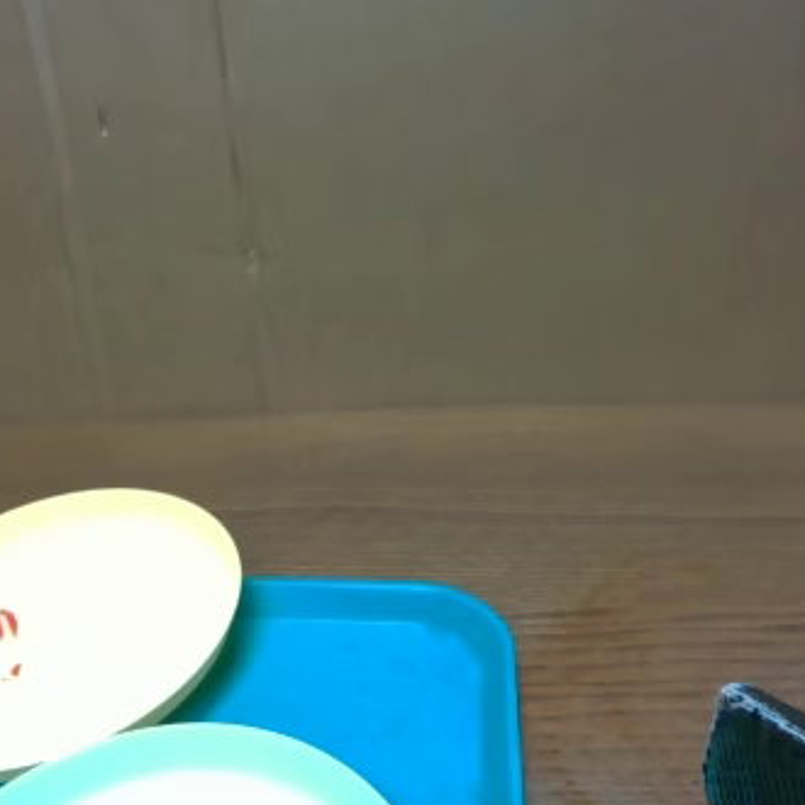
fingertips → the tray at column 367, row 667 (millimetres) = 283
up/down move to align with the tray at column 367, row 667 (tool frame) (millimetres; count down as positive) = 179
